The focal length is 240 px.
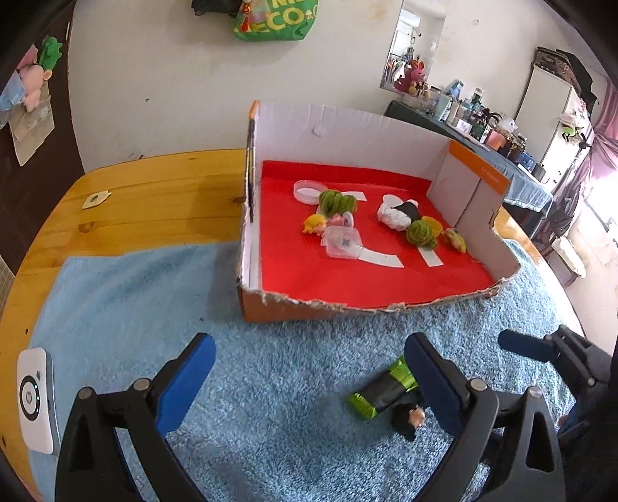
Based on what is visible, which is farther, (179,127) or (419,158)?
(179,127)

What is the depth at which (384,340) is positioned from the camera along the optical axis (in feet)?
0.574

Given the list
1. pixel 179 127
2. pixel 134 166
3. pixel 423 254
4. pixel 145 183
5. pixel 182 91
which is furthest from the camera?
pixel 179 127

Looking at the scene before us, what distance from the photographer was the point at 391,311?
139 mm

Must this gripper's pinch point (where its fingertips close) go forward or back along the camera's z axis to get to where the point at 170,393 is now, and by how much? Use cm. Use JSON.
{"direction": "back", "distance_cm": 6.6}

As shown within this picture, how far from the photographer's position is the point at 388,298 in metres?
0.191

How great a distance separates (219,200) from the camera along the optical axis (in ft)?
0.868

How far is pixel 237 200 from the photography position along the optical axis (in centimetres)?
26.7

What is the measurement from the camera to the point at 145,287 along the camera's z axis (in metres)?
0.166

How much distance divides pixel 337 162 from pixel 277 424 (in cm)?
29.5

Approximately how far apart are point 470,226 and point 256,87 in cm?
113.8

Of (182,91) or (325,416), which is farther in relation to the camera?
(182,91)

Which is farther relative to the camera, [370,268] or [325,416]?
[370,268]

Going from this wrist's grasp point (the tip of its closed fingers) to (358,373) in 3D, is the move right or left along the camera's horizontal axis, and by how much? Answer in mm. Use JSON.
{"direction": "right", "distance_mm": 35}

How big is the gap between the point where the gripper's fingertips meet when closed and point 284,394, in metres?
0.051

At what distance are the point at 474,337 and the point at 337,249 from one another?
16.3 centimetres

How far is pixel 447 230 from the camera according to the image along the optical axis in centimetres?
25.3

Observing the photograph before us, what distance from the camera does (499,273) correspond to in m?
0.213

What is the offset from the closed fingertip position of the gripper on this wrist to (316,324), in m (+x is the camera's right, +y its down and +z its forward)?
(0.005, 0.008, 0.045)

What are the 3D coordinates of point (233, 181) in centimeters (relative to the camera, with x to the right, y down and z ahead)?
(-10.4, -11.8, 29.6)

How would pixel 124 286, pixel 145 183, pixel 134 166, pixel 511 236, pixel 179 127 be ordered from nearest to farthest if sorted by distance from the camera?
1. pixel 124 286
2. pixel 145 183
3. pixel 134 166
4. pixel 511 236
5. pixel 179 127

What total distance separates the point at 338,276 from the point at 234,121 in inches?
46.30

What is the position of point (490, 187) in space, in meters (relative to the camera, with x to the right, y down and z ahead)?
(0.221, -0.099, 0.215)

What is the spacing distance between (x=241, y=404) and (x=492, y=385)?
0.216 meters

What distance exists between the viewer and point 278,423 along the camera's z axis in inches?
4.92

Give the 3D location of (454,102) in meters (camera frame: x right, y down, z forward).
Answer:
(0.769, -0.884, 0.856)

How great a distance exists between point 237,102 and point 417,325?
1.228m
